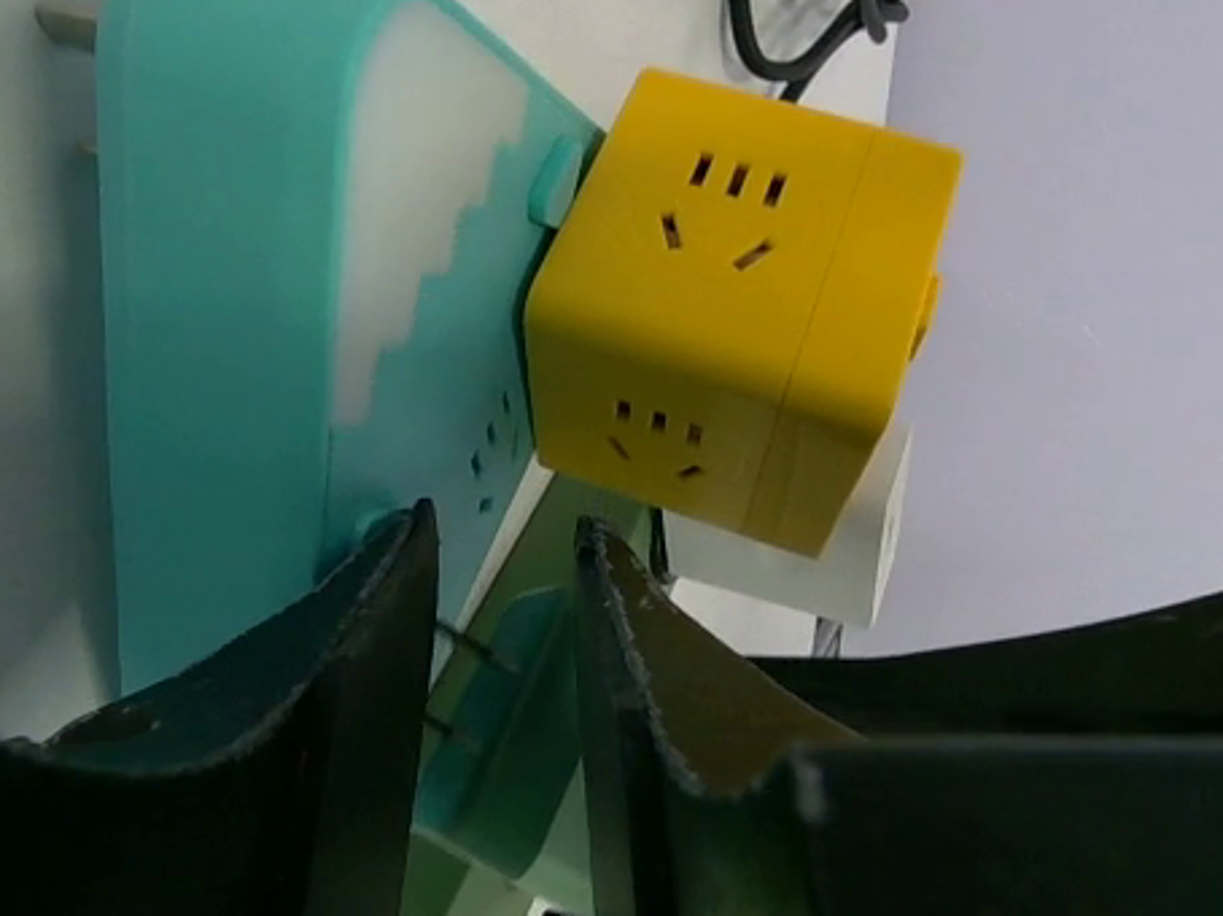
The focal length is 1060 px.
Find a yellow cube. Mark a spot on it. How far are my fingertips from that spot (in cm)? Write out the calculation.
Where the fingertips would meet: at (503, 534), depth ≈ 14.9 cm
Yellow cube: at (731, 300), depth ≈ 16.4 cm
Ahead = object depth - fingertip depth = 16.4 - 14.9 = 1.5 cm
Right of the fingertips ≈ 3.5 cm
Down from the fingertips ≈ -3.4 cm
Distance = √(ahead² + right² + down²) = √(1.5² + 3.5² + (-3.4)²) = 5.1 cm
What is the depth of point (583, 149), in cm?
17.2
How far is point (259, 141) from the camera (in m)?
0.107
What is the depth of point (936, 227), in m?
0.170
